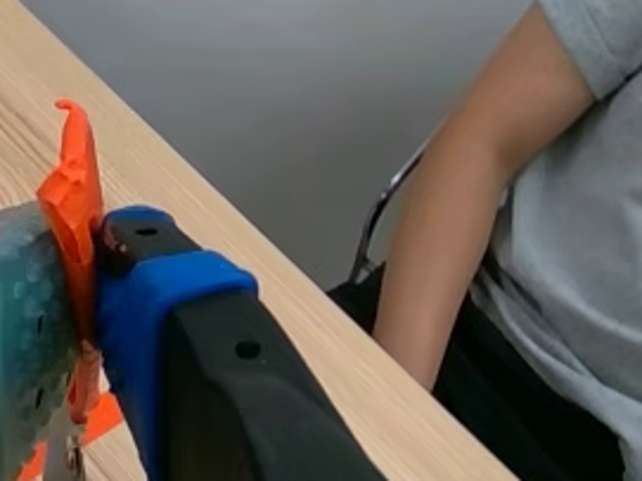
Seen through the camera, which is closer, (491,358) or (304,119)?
(491,358)

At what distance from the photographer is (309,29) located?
1.013 m

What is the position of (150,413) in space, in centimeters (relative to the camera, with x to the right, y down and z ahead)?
(-2.0, 2.0, 10.6)

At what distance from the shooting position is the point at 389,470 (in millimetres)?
542

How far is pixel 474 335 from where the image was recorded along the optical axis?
0.843m

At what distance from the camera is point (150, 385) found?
0.345 ft

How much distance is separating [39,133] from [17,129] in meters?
0.015

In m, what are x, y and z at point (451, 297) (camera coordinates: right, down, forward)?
(0.106, 0.047, 0.805)

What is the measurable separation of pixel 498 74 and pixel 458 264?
6.56 inches

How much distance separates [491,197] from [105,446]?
46.0cm

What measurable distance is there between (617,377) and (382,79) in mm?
442

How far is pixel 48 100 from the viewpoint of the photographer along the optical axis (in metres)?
0.638

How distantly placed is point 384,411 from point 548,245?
0.312m

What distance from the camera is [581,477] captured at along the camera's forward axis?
0.807 m

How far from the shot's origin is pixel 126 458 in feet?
1.574

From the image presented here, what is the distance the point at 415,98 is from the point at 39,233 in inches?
39.71

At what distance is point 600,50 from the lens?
30.77 inches

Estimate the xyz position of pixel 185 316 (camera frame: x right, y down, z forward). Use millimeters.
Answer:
(-14, 8, 97)

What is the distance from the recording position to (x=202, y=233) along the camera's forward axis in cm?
60.9
